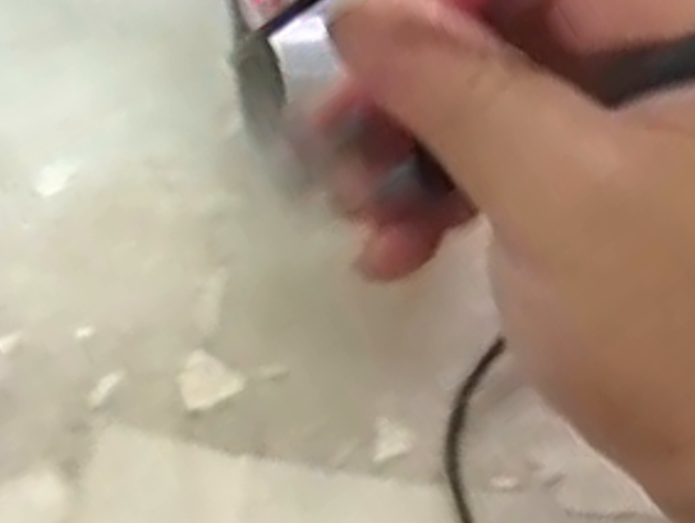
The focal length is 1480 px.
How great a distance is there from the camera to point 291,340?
37.9cm

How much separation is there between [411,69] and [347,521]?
122 mm

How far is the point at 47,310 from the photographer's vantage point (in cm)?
38.5

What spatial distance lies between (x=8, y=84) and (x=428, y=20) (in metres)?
0.172

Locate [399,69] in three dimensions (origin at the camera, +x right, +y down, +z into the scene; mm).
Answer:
(10, -38, 290)

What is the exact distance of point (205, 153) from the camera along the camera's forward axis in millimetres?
402

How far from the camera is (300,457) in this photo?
367 millimetres

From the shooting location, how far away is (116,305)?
1.263 feet

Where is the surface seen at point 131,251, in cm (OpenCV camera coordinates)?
(-5.6, -0.3, 39.2)

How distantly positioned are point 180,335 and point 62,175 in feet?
0.195

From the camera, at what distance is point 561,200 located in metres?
0.277

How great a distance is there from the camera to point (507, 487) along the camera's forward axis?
1.184ft

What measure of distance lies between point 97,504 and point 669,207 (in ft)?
0.533

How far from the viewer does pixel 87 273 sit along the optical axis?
390mm

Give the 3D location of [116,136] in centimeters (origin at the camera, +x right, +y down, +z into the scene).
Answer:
(-6.2, -3.4, 40.8)

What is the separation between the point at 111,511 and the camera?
0.360 m
